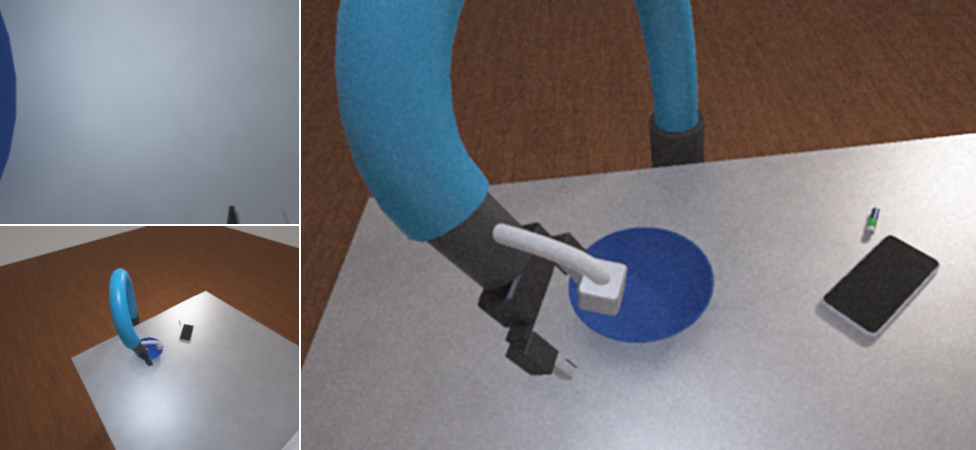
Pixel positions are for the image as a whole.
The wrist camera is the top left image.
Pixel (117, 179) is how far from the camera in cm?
It's about 20.8 centimeters away.
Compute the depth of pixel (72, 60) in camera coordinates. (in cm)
Roughly 20.3 centimeters from the viewpoint.
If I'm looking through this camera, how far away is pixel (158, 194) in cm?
Around 20.7 centimeters.
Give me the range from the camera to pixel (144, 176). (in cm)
The depth is 20.6 centimeters.
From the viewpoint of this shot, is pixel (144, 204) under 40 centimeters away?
Yes
